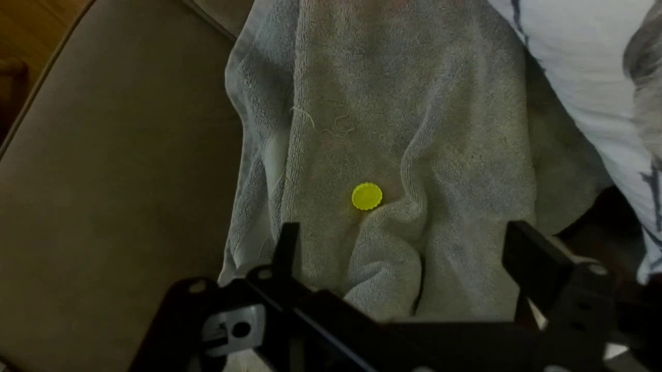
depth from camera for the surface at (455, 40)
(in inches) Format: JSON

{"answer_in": 12.9}

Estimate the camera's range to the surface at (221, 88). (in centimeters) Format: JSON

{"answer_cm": 39.0}

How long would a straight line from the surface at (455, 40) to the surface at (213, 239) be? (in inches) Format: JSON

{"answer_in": 12.5}

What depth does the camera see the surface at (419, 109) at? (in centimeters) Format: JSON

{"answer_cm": 35.7}

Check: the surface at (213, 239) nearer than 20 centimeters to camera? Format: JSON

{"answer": false}

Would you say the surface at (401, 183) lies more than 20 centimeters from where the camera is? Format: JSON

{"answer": true}

